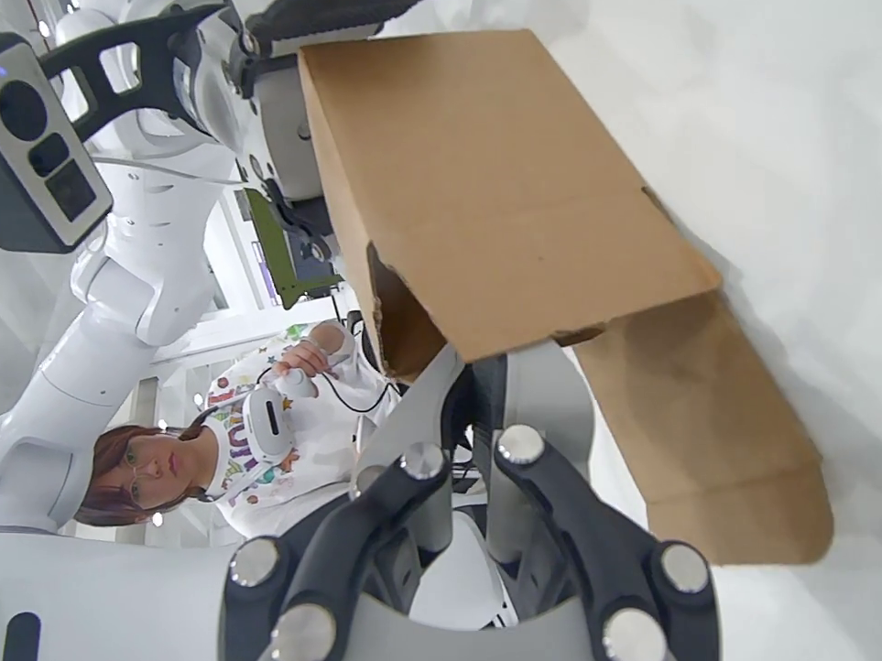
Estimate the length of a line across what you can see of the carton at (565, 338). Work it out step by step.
True size ≈ 19.6 cm
Edge pixels: (338, 43), (738, 562)
Apparent size = sqrt((738 - 338)^2 + (562 - 43)^2) = 655 px
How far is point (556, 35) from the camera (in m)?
0.141
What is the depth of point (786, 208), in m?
0.089
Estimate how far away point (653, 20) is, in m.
0.105
